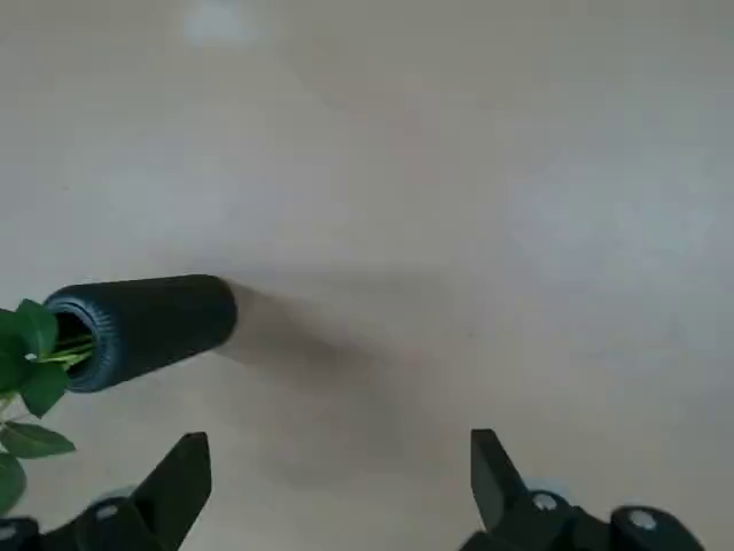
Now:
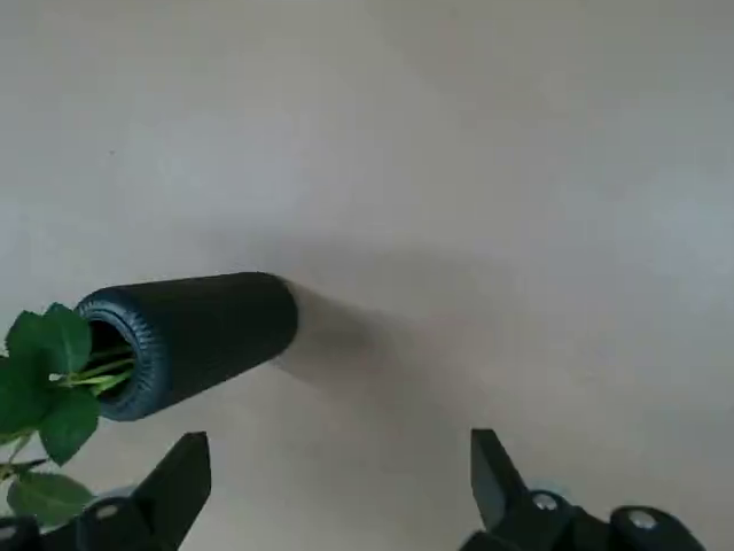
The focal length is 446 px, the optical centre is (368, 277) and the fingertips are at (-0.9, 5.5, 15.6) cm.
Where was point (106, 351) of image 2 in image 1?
[70, 338]
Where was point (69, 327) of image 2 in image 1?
[39, 319]
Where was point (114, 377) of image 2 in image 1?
[78, 355]
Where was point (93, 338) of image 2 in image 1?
[59, 326]
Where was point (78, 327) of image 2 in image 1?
[47, 318]
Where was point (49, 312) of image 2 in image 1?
[21, 308]
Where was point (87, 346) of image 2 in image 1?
[55, 332]
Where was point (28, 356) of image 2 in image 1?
[6, 337]
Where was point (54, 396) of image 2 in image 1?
[30, 367]
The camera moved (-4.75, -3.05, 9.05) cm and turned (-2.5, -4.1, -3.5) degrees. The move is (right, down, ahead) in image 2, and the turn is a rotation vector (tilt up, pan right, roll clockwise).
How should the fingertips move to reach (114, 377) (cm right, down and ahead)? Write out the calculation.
In image 1: (78, 355)
Lens distortion: small
With the camera's turn undone = (78, 355) rotated by (2.5, 4.1, 3.5) degrees = (120, 316)
Parallax in y = 316 − 377 = -61 px
Pixels from centre = 316 − 277 = 39 px
Depth = (focal length × move down − pixels from centre × move ahead) / parallax = (446 × (-3.05) − 39 × 9.05) / (-61) = (-1360.3 − 352.95) / (-61) = -1713.25 / (-61) = 28.1 cm
Right of the camera ≈ -16.3 cm
Down from the camera ≈ 6.3 cm
Offset = (right, down, depth) − fingertips = (-16.3, 6.3, 28.1) − (-0.9, 5.5, 15.6) = (-15.4, 0.8, 12.5) cm
Between the fingers? no
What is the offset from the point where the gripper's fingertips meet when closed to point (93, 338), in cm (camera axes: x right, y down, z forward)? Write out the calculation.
In image 1: (59, 326)
Lens distortion: small
With the camera's turn undone = (59, 326) rotated by (2.5, 4.1, 3.5) degrees = (103, 288)
Parallax in y = 288 − 338 = -50 px
Pixels from centre = 288 − 277 = 11 px
Depth = (focal length × move down − pixels from centre × move ahead) / parallax = (446 × (-3.05) − 11 × 9.05) / (-50) = (-1360.3 − 99.55) / (-50) = -1459.85 / (-50) = 29.2 cm
Right of the camera ≈ -18.2 cm
Down from the camera ≈ 4.0 cm
Offset = (right, down, depth) − fingertips = (-18.2, 4.0, 29.2) − (-0.9, 5.5, 15.6) = (-17.3, -1.5, 13.6) cm
Between the fingers? no
